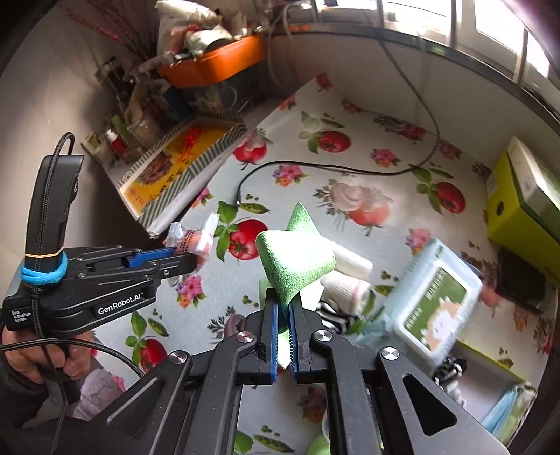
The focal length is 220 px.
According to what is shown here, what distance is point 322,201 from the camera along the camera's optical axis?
1.078 ft

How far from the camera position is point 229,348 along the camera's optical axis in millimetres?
73

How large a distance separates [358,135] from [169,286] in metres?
0.454

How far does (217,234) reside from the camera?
34.3 cm

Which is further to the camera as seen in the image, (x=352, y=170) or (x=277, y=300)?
(x=352, y=170)

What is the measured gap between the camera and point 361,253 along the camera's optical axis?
27.7 cm

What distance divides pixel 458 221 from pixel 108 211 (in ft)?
4.150

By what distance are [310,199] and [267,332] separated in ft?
0.900

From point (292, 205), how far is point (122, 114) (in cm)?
71.2

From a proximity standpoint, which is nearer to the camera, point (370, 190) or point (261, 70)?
point (370, 190)

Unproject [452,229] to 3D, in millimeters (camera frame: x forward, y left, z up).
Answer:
(260, -273, 14)

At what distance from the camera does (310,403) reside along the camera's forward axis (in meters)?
0.203

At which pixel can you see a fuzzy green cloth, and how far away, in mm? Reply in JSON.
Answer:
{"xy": [298, 259], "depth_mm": 124}

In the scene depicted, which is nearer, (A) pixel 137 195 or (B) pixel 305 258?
(B) pixel 305 258

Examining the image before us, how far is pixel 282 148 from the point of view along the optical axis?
0.394 meters

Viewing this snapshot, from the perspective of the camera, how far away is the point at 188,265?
0.613ft

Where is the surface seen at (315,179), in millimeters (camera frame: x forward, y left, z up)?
(352, -61, 100)

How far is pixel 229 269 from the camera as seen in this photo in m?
0.309
